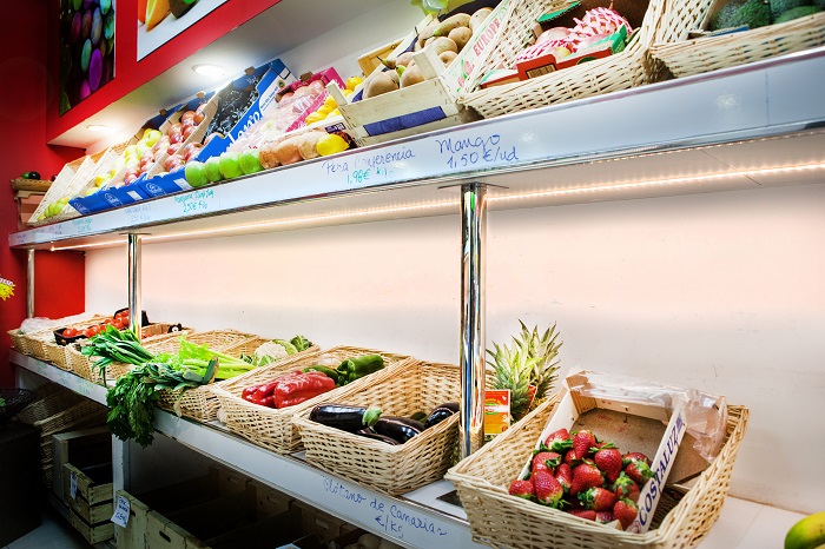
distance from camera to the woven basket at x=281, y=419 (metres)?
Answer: It's roughly 1.529m from the lens.
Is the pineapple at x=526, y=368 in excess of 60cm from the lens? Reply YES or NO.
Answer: YES.
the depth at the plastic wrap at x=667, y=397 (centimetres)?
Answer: Maybe 128.6cm.
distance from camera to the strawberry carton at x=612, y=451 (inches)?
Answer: 44.7in, roughly.
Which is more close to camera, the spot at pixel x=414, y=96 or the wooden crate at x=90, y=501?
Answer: The spot at pixel x=414, y=96, I think.
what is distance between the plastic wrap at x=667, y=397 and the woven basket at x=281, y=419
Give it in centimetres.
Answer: 75.5cm or so.
